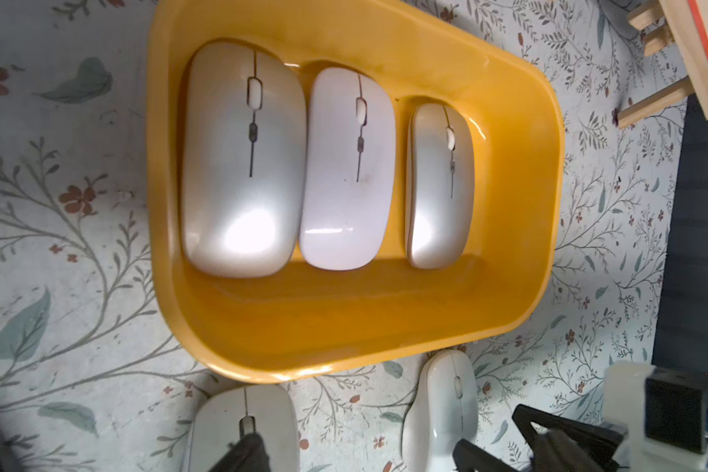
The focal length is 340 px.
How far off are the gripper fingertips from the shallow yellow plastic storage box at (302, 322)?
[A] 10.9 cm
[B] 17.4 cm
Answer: A
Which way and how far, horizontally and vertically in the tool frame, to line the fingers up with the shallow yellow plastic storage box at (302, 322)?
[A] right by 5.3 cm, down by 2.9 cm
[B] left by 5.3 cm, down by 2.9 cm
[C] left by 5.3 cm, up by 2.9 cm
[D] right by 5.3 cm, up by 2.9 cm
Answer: B
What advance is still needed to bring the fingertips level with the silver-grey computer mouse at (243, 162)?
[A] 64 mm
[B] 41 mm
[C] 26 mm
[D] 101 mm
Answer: D
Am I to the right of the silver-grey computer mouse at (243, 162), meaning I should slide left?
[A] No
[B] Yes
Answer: B
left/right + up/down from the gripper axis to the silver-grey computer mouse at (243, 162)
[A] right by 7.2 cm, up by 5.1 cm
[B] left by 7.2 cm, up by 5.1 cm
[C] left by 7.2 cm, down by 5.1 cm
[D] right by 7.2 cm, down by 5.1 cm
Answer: B
